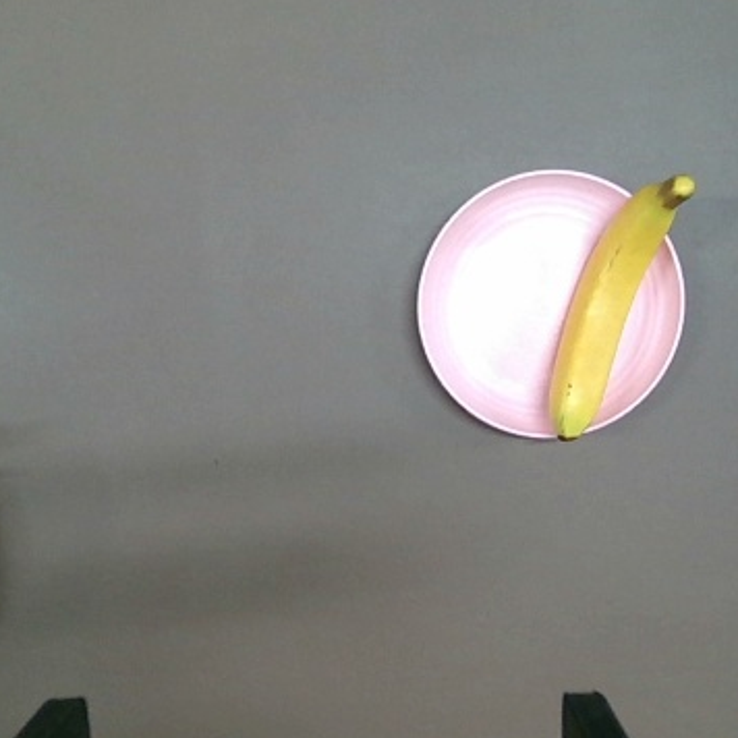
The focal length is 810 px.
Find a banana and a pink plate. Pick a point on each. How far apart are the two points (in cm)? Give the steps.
Banana: at (627, 247), depth ~ 55.9 cm
Pink plate: at (502, 268), depth ~ 60.8 cm
Offset across the image ~ 8.0 cm
Depth offset = 60.8 - 55.9 = 4.9 cm
Straight-line distance = sqrt(offset across the image**2 + depth offset**2) = sqrt(8.0**2 + 4.9**2) = 9.4 cm
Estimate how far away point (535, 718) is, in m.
0.656
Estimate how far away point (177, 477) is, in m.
0.642
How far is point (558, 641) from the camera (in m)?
0.647
